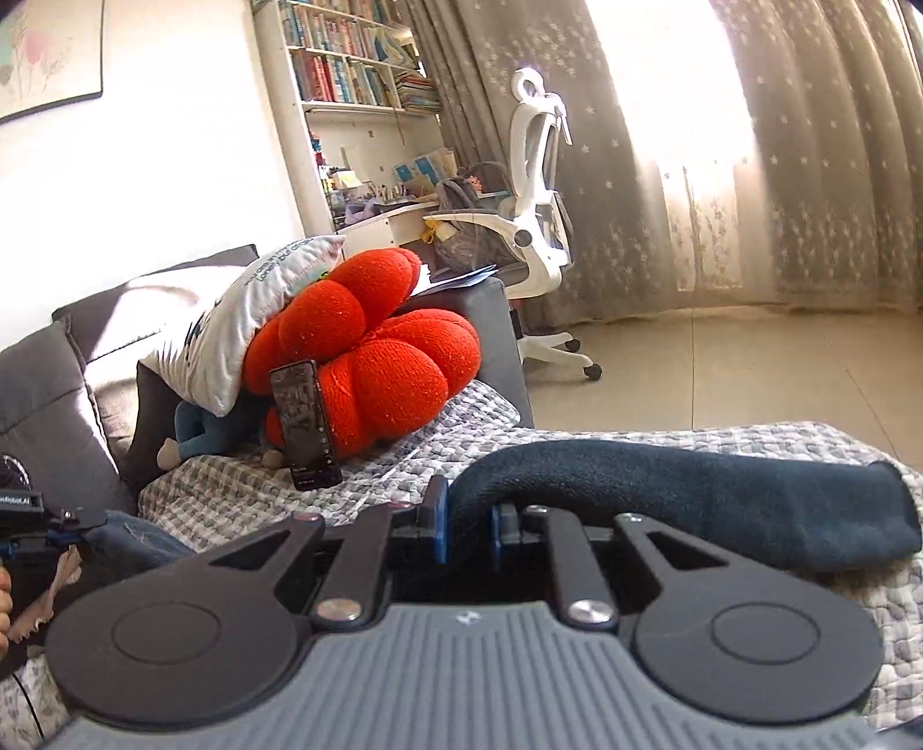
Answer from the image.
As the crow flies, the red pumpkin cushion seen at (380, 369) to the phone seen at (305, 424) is 120 millimetres.
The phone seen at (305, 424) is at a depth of 515 millimetres.
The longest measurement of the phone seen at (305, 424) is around 163 millimetres.
